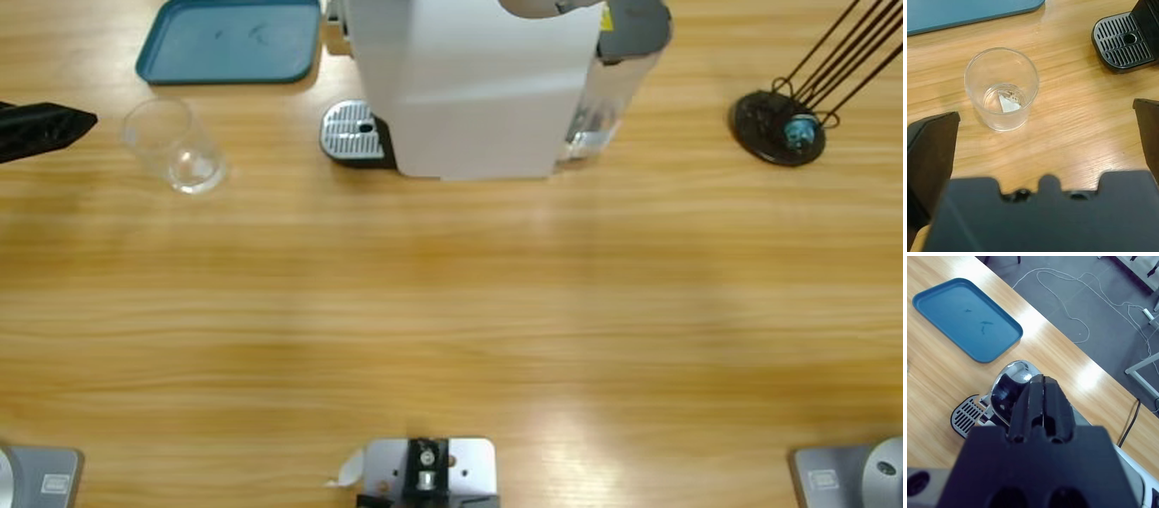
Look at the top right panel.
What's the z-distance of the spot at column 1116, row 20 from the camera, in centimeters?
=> ~32.5 cm.
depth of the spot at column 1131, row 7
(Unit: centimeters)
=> ~36.9 cm.
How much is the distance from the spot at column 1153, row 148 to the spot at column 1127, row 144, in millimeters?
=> ~223 mm.
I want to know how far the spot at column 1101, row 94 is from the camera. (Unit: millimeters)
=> ~323 mm.
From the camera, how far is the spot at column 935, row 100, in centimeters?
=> ~29.5 cm.
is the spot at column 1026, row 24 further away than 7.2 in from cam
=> Yep.
